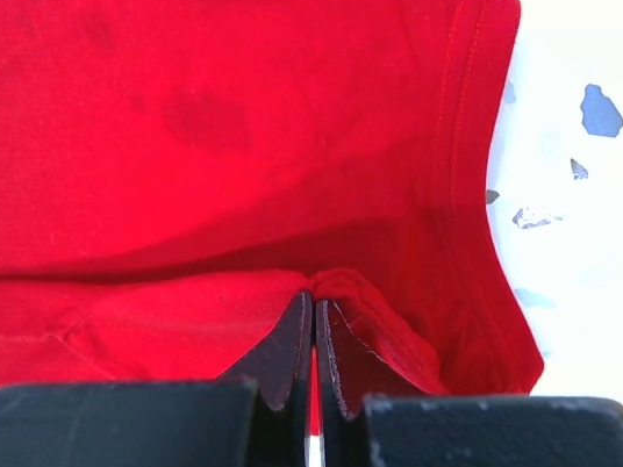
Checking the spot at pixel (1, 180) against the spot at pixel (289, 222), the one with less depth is the spot at pixel (289, 222).
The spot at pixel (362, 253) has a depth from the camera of 9 inches.
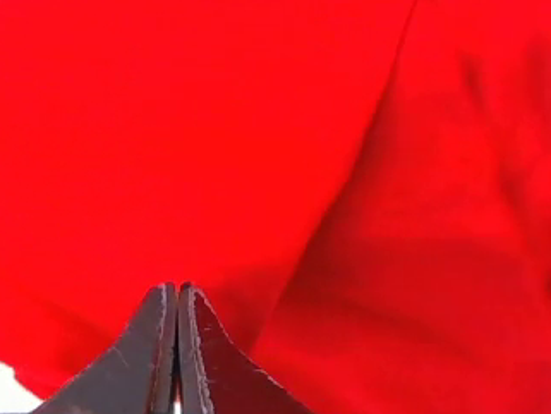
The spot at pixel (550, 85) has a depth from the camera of 7 inches.
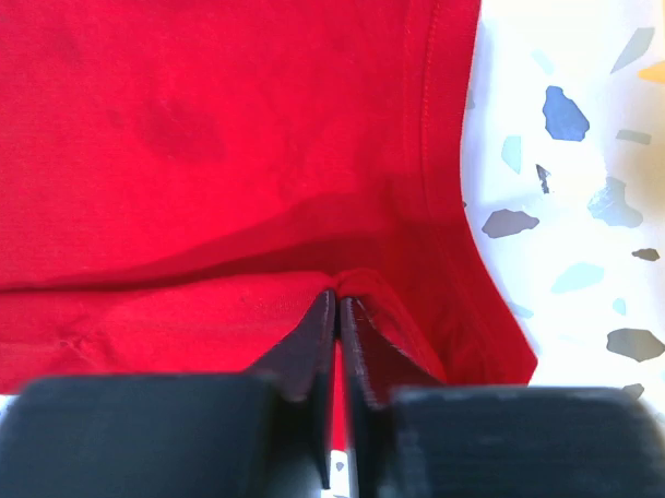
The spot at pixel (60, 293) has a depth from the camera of 11 inches.
